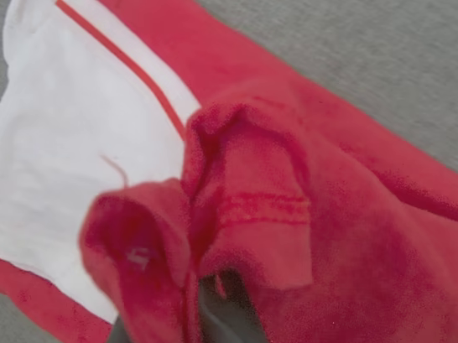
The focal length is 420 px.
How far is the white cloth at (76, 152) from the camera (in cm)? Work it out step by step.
Actual size ≈ 12.4 cm
Opposite edges: (42, 276), (114, 17)
Apparent size = √((114 - 42)² + (276 - 17)²) = 269 px
Depth = focal length × actual size / apparent size = 420 × 12.4 / 269 = 19.4 cm
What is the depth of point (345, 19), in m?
0.174
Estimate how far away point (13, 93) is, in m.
0.190
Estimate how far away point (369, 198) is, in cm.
13.9
